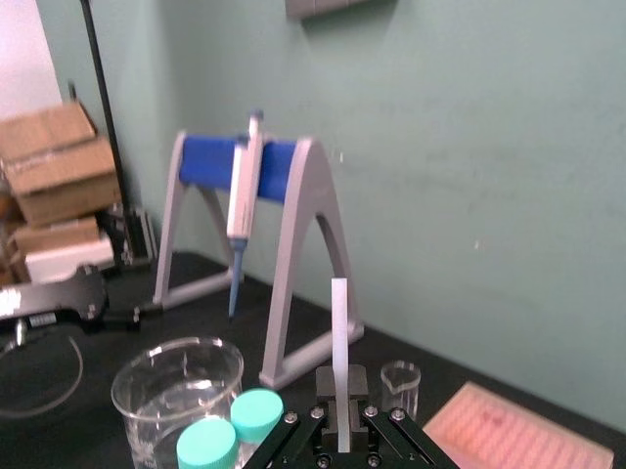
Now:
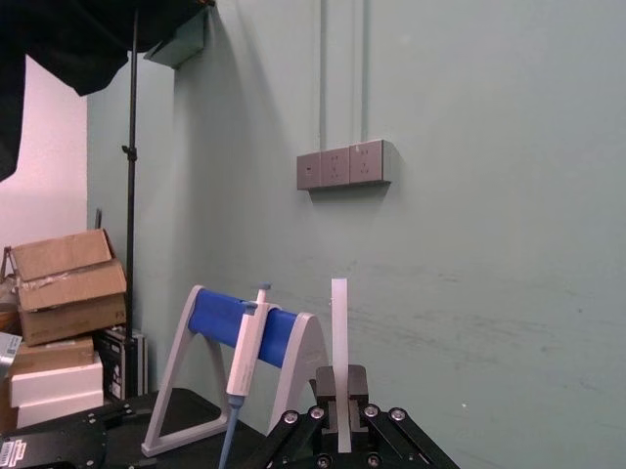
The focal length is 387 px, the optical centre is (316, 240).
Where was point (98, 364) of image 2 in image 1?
[106, 243]
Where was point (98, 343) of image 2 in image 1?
[103, 224]
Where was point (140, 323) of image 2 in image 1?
[139, 199]
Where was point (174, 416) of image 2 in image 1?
[183, 275]
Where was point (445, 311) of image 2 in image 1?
[461, 147]
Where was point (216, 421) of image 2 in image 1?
[223, 275]
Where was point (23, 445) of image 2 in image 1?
[18, 295]
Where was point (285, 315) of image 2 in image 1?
[282, 147]
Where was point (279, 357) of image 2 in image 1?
[280, 192]
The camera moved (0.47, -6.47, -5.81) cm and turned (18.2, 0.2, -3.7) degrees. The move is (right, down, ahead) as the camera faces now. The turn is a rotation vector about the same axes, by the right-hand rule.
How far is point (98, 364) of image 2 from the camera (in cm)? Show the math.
In image 1: (106, 243)
Lens distortion: small
With the camera's turn undone = (106, 243) rotated by (-18.2, -0.2, 3.7) degrees = (90, 356)
Shift in x = 90 - 98 = -8 px, too small to triangulate
Depth ≈ 158.6 cm
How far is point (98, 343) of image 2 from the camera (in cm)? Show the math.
In image 1: (103, 224)
Lens distortion: small
With the camera's turn undone = (103, 224) rotated by (-18.2, -0.2, 3.7) degrees = (92, 335)
Shift in y = 335 - 343 = -8 px, too small to triangulate
Depth ≈ 174.9 cm
